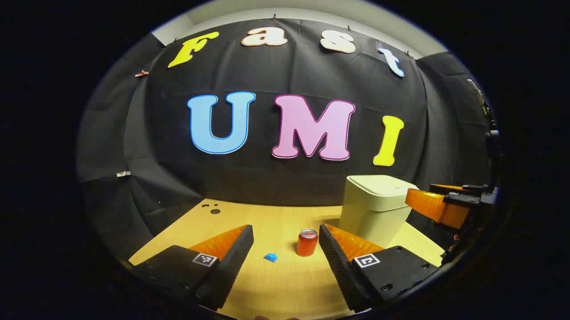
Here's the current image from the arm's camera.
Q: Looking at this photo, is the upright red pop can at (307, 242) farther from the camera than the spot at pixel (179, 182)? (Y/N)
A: N
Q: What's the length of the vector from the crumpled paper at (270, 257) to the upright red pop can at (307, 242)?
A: 129 millimeters
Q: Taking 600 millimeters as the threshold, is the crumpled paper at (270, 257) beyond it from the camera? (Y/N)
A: N
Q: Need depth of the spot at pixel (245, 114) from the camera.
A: 572 millimeters
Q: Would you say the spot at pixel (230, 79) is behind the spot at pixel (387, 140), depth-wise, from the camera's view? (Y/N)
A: N
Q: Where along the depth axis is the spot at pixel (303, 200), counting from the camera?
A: 718 millimeters
